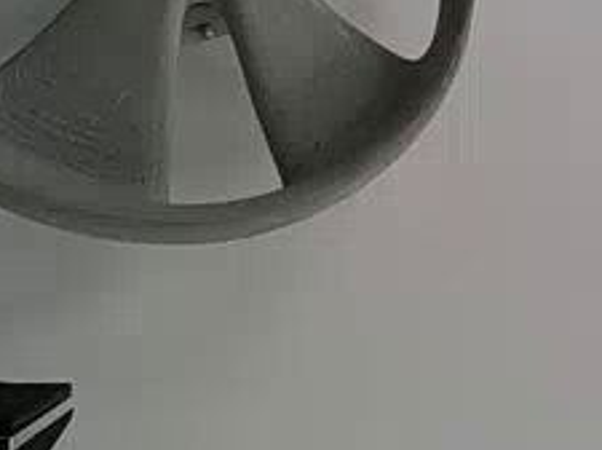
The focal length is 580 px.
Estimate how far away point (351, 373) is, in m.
0.33
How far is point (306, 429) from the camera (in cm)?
31.7
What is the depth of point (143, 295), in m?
0.31
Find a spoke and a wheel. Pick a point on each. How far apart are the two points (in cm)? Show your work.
Spoke: at (325, 79), depth ≈ 27.5 cm
Wheel: at (52, 137), depth ≈ 22.9 cm
Difference across the image ≈ 10.9 cm
Depth difference = 27.5 − 22.9 = 4.6 cm
Total distance = √(difference across the image² + depth difference²) = √(10.9² + 4.6²) = 11.8 cm
